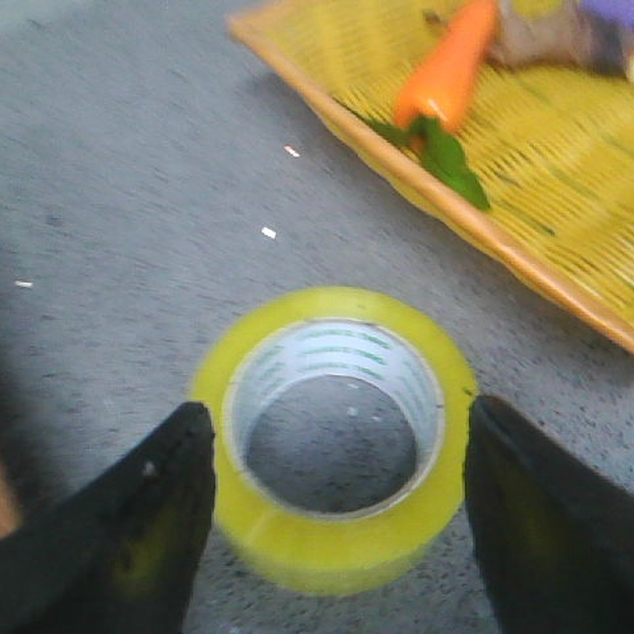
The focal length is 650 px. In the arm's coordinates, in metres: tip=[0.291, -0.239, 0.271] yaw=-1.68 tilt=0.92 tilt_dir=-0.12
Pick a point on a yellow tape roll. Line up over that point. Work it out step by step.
Yellow tape roll: pixel (332, 330)
Spot straight below the gripper: (318, 573)
Gap right in the picture: about 0.003 m
Gap up in the picture: about 0.094 m
Picture right, in the arm's axes = (cos(yaw), sin(yaw)) = (cos(-1.68), sin(-1.68)) = (-0.109, -0.994)
Picture up, in the arm's axes = (-sin(yaw), cos(yaw)) = (0.994, -0.109)
Move = gap right * picture right + gap up * picture up = 0.003 * (-0.109, -0.994) + 0.094 * (0.994, -0.109) = (0.093, -0.013) m
New position = tip + move = (0.291, -0.239) + (0.093, -0.013) = (0.384, -0.252) m
Distance to move = sqrt(0.093^2 + (-0.013)^2) = 0.094 m
Already lined up (within 0.02 m)? 0.094 >= 0.02, so no
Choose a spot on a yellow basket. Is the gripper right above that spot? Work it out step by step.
Yellow basket: pixel (622, 214)
Spot straight below the gripper: (318, 573)
Gap right in the picture: about 0.159 m
Gap up in the picture: about 0.191 m
Picture right, in the arm's axes = (cos(yaw), sin(yaw)) = (cos(-1.68), sin(-1.68)) = (-0.109, -0.994)
Picture up, in the arm's axes = (-sin(yaw), cos(yaw)) = (0.994, -0.109)
Move = gap right * picture right + gap up * picture up = 0.159 * (-0.109, -0.994) + 0.191 * (0.994, -0.109) = (0.173, -0.179) m
New position = tip + move = (0.291, -0.239) + (0.173, -0.179) = (0.464, -0.418) m
Distance to move = sqrt(0.173^2 + (-0.179)^2) = 0.249 m
Lined up (within 0.02 m)? 0.249 >= 0.02, so no
